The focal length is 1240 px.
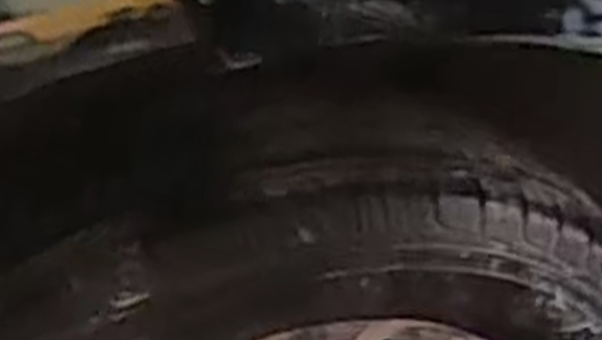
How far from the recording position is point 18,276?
558 millimetres

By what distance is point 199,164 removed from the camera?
1.874ft

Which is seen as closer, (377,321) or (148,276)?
(148,276)

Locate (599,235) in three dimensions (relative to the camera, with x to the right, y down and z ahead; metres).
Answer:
(0.158, 0.035, 0.645)

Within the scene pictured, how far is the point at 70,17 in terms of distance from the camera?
1.391ft

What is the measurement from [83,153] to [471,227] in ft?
0.60

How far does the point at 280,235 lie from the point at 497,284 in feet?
0.40

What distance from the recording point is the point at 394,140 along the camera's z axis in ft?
1.96

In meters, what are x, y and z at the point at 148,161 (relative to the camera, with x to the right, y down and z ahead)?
(-0.069, -0.004, 0.571)

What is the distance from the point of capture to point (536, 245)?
60.7cm

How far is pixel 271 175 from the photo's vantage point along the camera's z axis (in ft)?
1.86

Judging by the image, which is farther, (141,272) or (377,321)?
(377,321)

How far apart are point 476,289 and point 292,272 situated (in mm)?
99

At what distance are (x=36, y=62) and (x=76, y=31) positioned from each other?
1.9cm

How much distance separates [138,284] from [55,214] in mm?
65

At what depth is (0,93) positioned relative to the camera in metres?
0.44

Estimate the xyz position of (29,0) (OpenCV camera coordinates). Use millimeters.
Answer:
(-89, -56, 422)

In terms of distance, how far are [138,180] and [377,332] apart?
14.7 centimetres

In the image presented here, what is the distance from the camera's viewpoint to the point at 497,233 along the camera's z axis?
0.59 metres

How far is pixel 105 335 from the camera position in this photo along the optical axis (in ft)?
1.83
